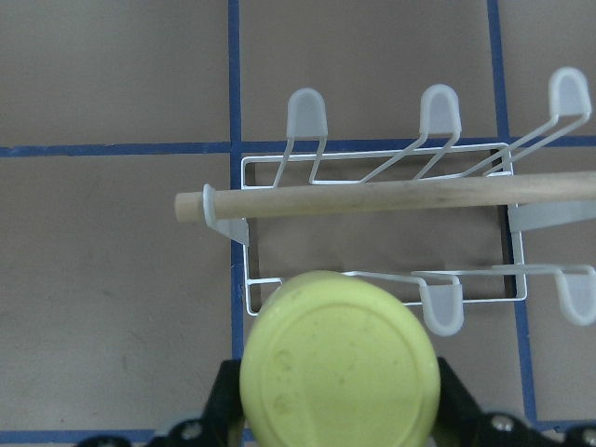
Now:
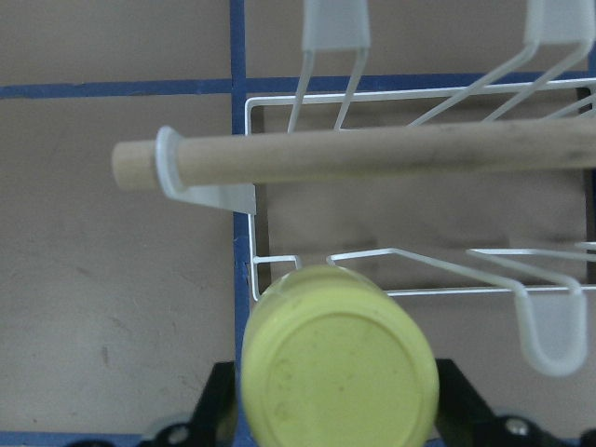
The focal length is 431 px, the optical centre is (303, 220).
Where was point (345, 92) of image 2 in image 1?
[316, 153]
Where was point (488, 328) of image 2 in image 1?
[431, 333]
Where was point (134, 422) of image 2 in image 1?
[147, 419]
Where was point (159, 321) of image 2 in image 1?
[170, 333]
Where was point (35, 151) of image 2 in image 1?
[72, 197]
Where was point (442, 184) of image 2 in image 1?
[392, 222]
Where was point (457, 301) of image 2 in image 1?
hidden
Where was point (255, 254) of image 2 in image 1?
[248, 277]
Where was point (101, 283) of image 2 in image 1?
[123, 303]
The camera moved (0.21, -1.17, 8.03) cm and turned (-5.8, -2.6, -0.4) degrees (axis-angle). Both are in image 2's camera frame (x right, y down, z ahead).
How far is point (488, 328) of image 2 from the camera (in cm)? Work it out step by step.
In image 1: (431, 333)
Lens distortion: small
Without the rotation = (431, 333) rotated by (5.8, 2.6, 0.4) degrees = (449, 290)
Disparity in x = 449 - 488 = -39 px
Pixels from centre = 449 - 303 = 146 px
Depth = (focal length * move right - pixels from centre * move ahead) / disparity = (431 * 0.21 - 146 * 8.03) / (-39) = (90.51 - 1172.38) / (-39) = -1081.87 / (-39) = 27.7 cm
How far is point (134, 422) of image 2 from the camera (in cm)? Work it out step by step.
In image 1: (147, 419)
Lens distortion: small
Without the rotation = (147, 419) rotated by (5.8, 2.6, 0.4) degrees = (173, 365)
Disparity in y = 365 - 422 = -57 px
Pixels from centre = 365 - 220 = 145 px
Depth = (focal length * move down - pixels from centre * move ahead) / disparity = (431 * (-1.17) - 145 * 8.03) / (-57) = (-504.27 - 1164.35) / (-57) = -1668.62 / (-57) = 29.3 cm
